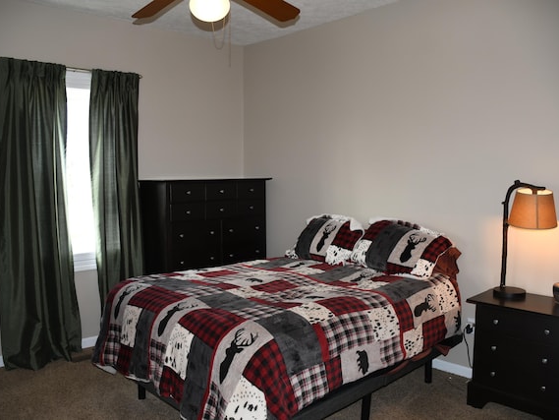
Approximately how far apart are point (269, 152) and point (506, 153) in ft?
7.53

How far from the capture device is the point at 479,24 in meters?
3.50

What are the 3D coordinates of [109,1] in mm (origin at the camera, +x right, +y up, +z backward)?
(-1264, 1549, -3764)

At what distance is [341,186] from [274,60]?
145cm

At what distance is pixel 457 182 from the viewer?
365 centimetres

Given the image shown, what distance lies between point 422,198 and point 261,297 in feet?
5.33

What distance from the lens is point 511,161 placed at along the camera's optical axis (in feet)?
11.1

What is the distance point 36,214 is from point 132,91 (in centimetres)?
130

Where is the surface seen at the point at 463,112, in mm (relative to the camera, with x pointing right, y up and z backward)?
(1293, 685, -3610)

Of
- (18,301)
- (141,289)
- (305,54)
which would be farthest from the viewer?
(305,54)

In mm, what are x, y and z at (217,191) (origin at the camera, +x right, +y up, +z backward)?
(-553, 167, -4537)

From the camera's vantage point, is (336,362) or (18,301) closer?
(336,362)

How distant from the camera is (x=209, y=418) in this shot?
228 centimetres

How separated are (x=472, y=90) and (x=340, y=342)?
6.78 feet

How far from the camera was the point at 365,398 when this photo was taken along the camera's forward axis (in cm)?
286

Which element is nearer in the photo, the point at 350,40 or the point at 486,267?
the point at 486,267

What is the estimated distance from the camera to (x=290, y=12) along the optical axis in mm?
2654

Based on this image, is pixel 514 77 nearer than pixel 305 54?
Yes

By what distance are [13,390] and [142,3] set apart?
9.48 feet

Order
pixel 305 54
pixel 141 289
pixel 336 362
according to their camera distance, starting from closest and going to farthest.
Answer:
pixel 336 362
pixel 141 289
pixel 305 54

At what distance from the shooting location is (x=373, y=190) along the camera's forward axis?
13.7 feet

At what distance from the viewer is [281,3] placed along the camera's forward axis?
2.55 meters

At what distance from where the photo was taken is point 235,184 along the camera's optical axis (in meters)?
4.68
